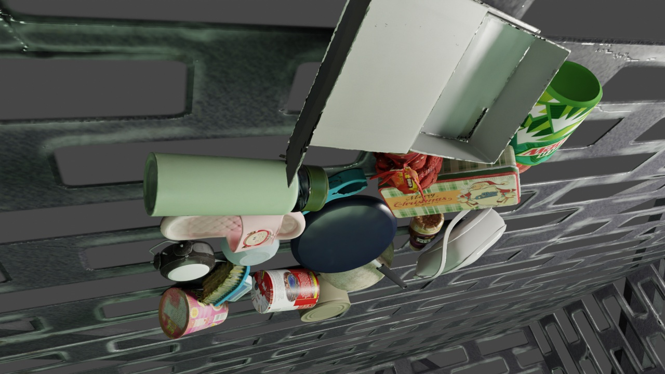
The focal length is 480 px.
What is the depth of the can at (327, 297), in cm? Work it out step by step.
Endpoints: (324, 279), (302, 321)
Actual size ≈ 11.4 cm
Size in the image = √((324 - 302)² + (321 - 279)²) = 47 px
Depth = focal length · actual size / size in the image = 480 · 11.4 / 47 = 116.4 cm
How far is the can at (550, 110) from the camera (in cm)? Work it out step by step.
Endpoints: (589, 70), (520, 172)
Actual size ≈ 17.4 cm
Size in the image = √((589 - 520)² + (172 - 70)²) = 123 px
Depth = focal length · actual size / size in the image = 480 · 17.4 / 123 = 67.9 cm
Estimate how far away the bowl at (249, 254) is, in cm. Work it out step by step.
Endpoints: (220, 246), (279, 246)
Actual size ≈ 10.2 cm
Size in the image = 279 - 220 = 59 px
Depth = focal length · actual size / size in the image = 480 · 10.2 / 59 = 83.0 cm
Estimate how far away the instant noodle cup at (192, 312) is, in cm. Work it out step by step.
Endpoints: (158, 312), (228, 312)
Actual size ≈ 14.1 cm
Size in the image = 228 - 158 = 70 px
Depth = focal length · actual size / size in the image = 480 · 14.1 / 70 = 96.7 cm
